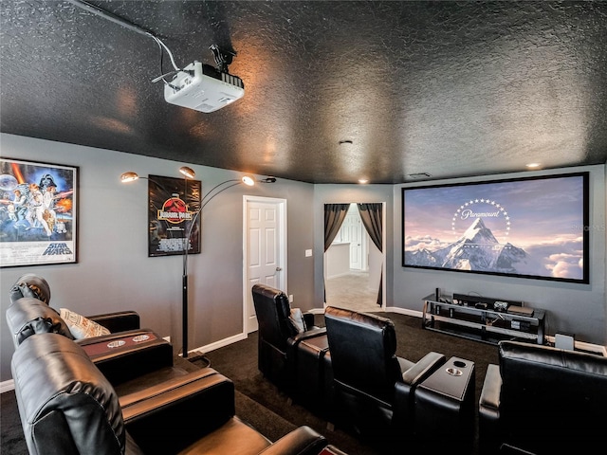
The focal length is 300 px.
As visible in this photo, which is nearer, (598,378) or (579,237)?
(598,378)

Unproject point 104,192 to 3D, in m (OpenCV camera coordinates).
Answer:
(-2.11, -0.37, 3.22)

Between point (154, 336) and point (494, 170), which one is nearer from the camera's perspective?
point (154, 336)

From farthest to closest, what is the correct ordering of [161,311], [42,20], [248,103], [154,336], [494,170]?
[494,170] > [161,311] > [154,336] > [248,103] > [42,20]

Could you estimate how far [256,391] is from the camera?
3004 millimetres

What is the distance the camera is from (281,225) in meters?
5.19

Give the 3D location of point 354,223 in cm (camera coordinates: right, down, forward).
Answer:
(175, -15, 1048)

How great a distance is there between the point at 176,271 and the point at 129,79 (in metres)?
2.63

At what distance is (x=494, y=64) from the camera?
1508 mm

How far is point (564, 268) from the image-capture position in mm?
4168

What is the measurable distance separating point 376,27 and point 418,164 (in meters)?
3.02

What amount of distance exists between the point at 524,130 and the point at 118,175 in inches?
156

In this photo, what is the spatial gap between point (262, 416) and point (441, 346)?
2.81 metres

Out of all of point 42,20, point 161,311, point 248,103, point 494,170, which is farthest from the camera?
point 494,170

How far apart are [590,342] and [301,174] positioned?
4.61m

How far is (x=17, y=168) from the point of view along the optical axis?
2.69 metres

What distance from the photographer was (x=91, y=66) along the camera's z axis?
1.53m

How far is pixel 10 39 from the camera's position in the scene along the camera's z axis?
4.24ft

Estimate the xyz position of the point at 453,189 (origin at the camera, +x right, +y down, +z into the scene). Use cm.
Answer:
(251, -64, 507)

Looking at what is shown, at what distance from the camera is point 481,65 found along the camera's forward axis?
4.98ft

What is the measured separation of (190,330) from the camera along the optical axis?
392 centimetres

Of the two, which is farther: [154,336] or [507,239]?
[507,239]

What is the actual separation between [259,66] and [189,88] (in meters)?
0.42
